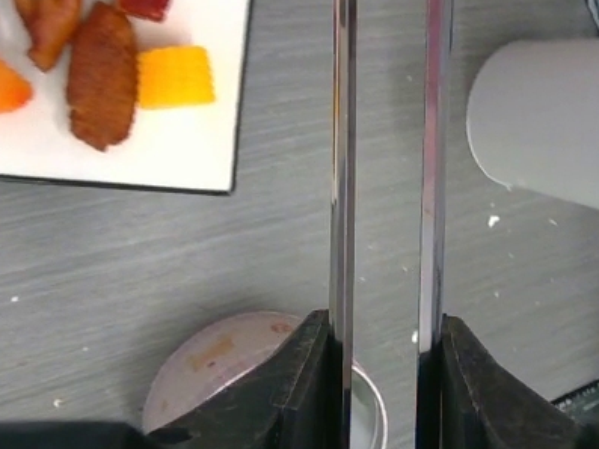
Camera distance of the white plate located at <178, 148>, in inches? Maybe 12.0 inches.
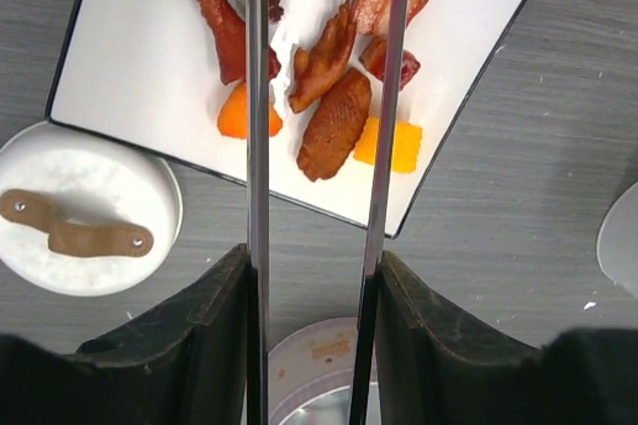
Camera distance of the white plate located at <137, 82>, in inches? Maybe 9.9 inches.
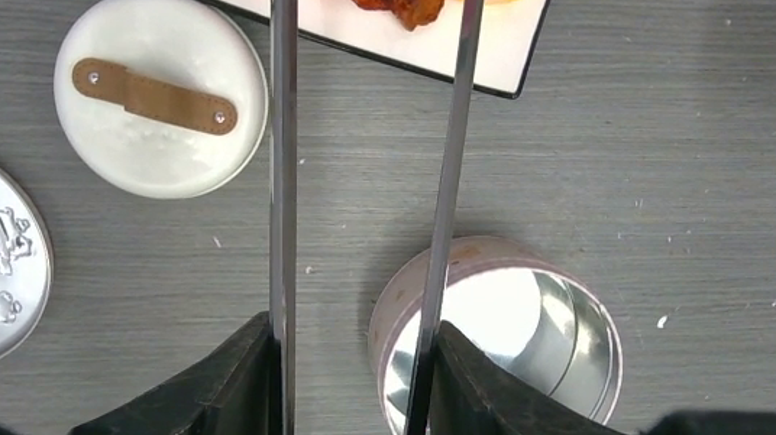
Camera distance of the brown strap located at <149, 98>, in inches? Maybe 10.7 inches.
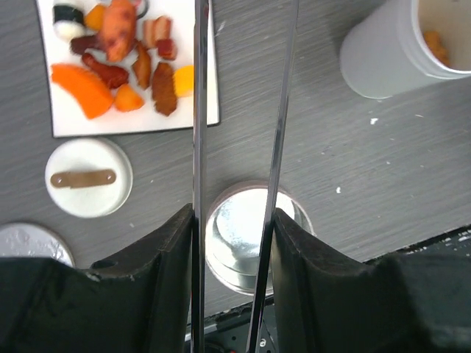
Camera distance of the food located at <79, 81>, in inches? Maybe 13.6 inches.
